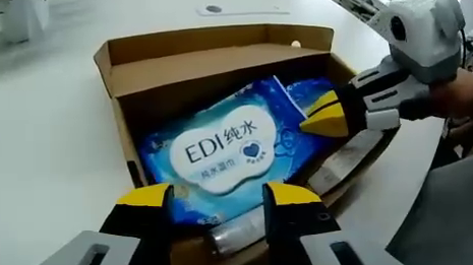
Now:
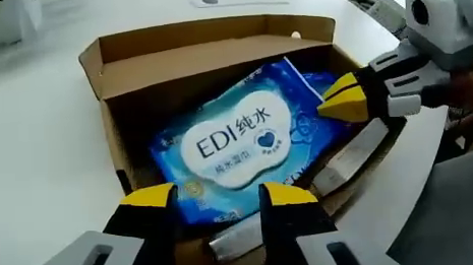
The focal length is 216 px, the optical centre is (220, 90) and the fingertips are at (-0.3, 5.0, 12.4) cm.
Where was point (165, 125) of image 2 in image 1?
[157, 129]
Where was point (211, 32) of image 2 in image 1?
[215, 40]
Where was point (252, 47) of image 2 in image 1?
[253, 54]
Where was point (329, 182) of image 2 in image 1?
[324, 181]
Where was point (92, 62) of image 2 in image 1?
[103, 62]
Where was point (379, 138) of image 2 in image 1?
[373, 143]
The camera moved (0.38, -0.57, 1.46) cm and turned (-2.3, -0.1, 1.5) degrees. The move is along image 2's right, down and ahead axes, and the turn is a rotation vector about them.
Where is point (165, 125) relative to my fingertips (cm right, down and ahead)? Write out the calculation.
In image 1: (157, 129)
Lens distortion: small
Without the rotation = (157, 129) rotated by (2.3, 0.1, -1.5) degrees = (159, 122)
Shift in x = 159 - 165 = -6 px, too small to triangulate
Depth by eye ~ 19.7 cm
Right of the camera ~ -5.2 cm
Down from the camera ~ 3.3 cm
Offset = (right, down, depth) - fingertips = (-5.2, 3.3, 19.7) - (-0.3, 5.0, 12.4) = (-4.9, -1.7, 7.3) cm
Between the fingers? no
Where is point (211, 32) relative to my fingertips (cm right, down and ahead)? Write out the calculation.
In image 1: (215, 40)
Lens distortion: small
Without the rotation = (215, 40) rotated by (2.3, 0.1, -1.5) degrees = (214, 31)
Shift in x = 214 - 211 = 3 px, too small to triangulate
Depth by eye ~ 34.3 cm
Right of the camera ~ -1.5 cm
Down from the camera ~ -9.5 cm
Offset = (right, down, depth) - fingertips = (-1.5, -9.5, 34.3) - (-0.3, 5.0, 12.4) = (-1.2, -14.5, 21.9) cm
Between the fingers? no
